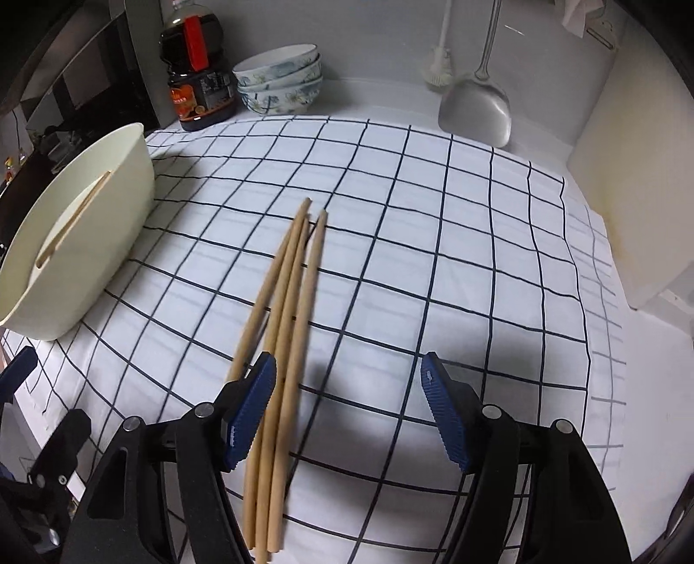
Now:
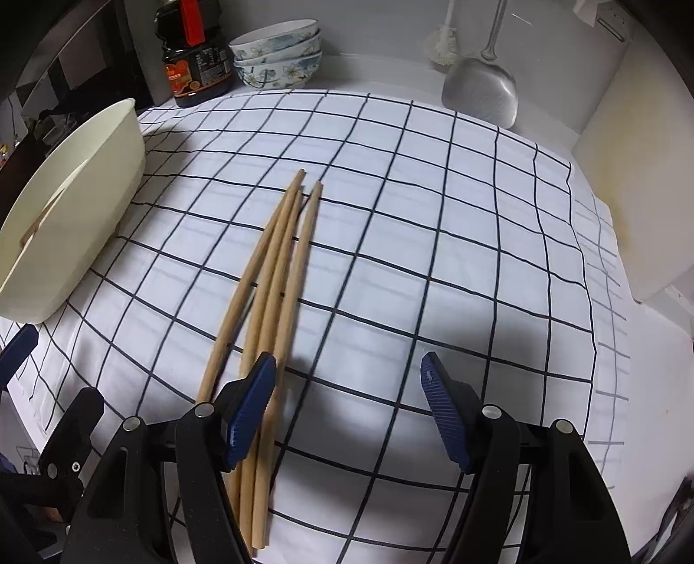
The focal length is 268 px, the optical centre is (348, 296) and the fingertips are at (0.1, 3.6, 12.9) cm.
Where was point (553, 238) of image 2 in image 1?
[547, 254]
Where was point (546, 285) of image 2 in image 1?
[540, 300]
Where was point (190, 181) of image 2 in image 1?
[201, 207]
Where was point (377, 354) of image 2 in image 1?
[382, 371]
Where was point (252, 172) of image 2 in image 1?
[260, 199]
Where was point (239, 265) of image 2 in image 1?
[252, 291]
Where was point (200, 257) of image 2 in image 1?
[214, 283]
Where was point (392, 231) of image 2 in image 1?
[394, 256]
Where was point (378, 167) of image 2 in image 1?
[379, 194]
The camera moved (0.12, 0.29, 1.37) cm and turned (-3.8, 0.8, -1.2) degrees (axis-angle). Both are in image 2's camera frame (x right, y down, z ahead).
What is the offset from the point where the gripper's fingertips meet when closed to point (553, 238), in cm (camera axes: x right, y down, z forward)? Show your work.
In image 1: (547, 254)
Lens distortion: too large to triangulate
Depth by eye ~ 17.4 cm
Right of the camera ~ 17.4 cm
Down from the camera ~ -4.9 cm
Offset = (right, down, depth) - fingertips = (17.4, -4.9, 17.4) - (0.1, 3.6, 12.9) = (17.3, -8.5, 4.5) cm
Between the fingers? no
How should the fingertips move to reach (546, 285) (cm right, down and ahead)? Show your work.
In image 1: (540, 300)
Lens distortion: too large to triangulate
Depth by eye ~ 15.5 cm
Right of the camera ~ 14.3 cm
Down from the camera ~ -0.8 cm
Offset = (right, down, depth) - fingertips = (14.3, -0.8, 15.5) - (0.1, 3.6, 12.9) = (14.2, -4.4, 2.6) cm
Between the fingers? no
